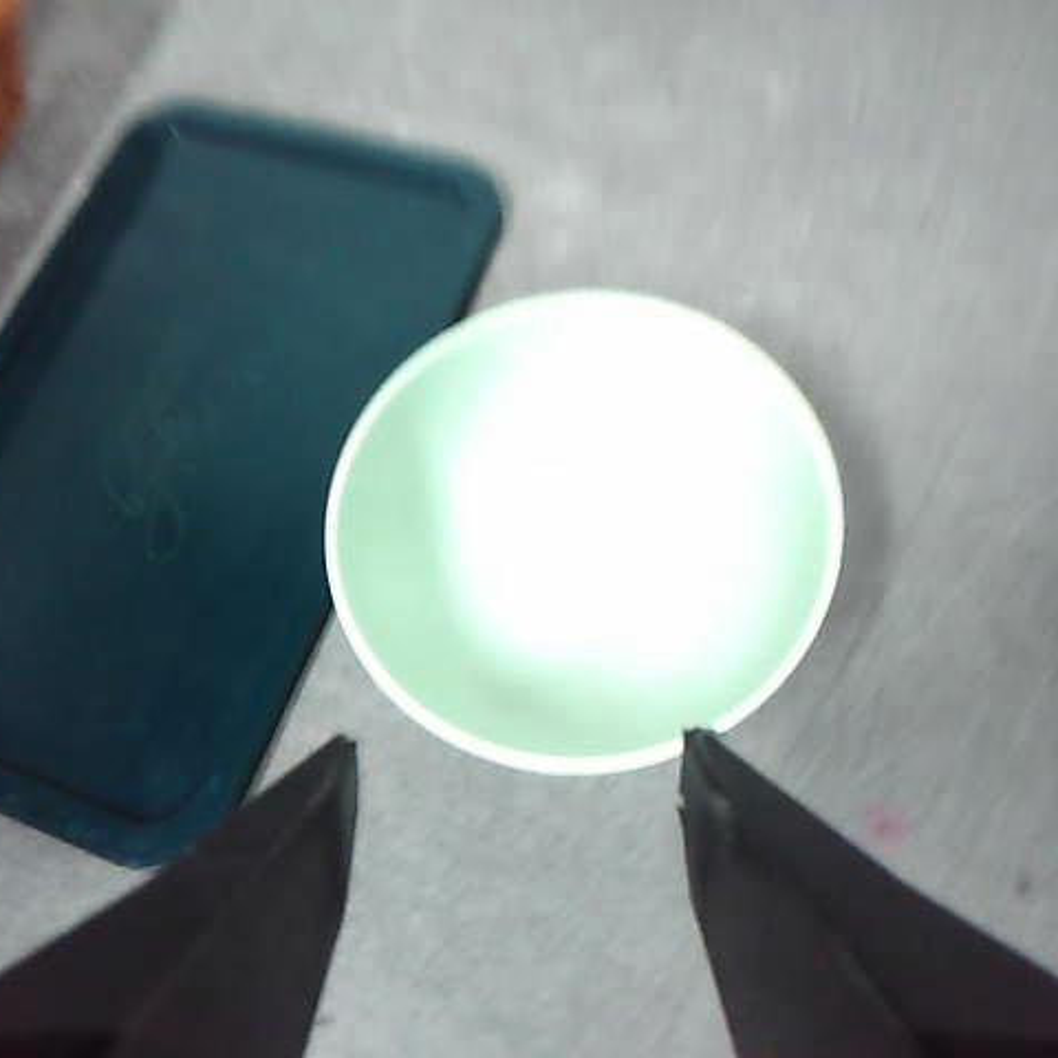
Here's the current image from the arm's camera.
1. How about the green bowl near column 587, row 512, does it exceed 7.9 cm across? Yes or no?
Yes.
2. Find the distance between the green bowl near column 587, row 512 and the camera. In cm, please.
Around 32.4 cm.
